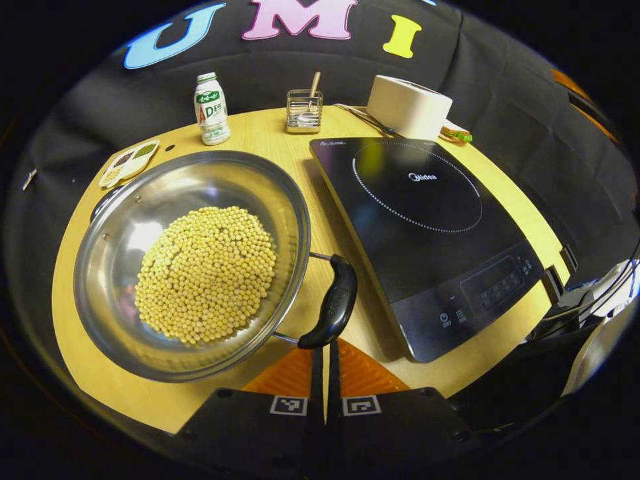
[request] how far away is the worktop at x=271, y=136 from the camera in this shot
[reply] about 41.8 cm
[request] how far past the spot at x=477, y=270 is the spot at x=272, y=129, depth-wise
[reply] about 26.3 cm
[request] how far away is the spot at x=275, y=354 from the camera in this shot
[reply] about 17.3 cm
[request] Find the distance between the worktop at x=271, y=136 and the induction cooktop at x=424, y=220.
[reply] about 38.5 cm
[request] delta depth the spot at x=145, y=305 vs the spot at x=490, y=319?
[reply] about 2.3 cm
